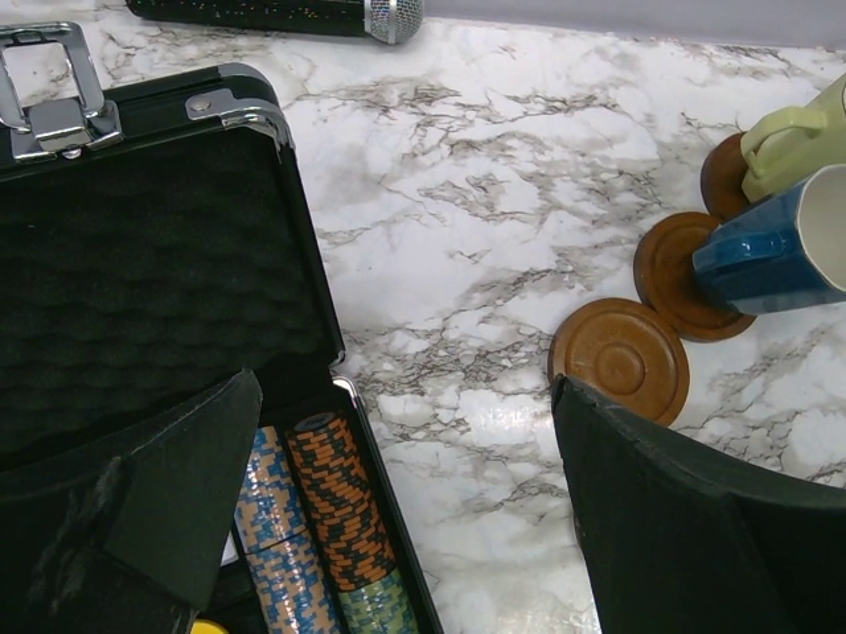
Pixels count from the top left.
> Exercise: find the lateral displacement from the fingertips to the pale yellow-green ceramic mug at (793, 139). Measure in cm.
26.3 right
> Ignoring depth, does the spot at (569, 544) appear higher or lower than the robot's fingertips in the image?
lower
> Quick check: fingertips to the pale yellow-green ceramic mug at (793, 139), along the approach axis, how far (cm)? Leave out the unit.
24.7
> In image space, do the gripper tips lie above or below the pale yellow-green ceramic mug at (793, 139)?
below
